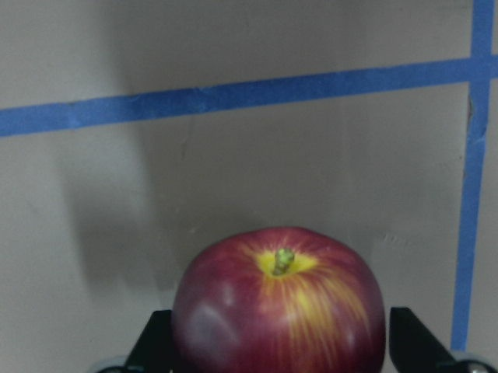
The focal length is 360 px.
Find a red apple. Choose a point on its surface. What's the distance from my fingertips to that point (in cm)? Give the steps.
Where the fingertips would meet: pixel (279, 317), depth ≈ 16.0 cm
Red apple: pixel (308, 315), depth ≈ 12.4 cm
Ahead = object depth − fingertip depth = 12.4 − 16.0 = -3.6 cm
Right of the fingertips ≈ 0.7 cm
Down from the fingertips ≈ -1.4 cm
Total distance = √(ahead² + right² + down²) = √((-3.6)² + 0.7² + (-1.4)²) = 3.9 cm
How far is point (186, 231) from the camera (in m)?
0.157
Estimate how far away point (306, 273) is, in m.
0.135
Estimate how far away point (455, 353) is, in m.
0.206
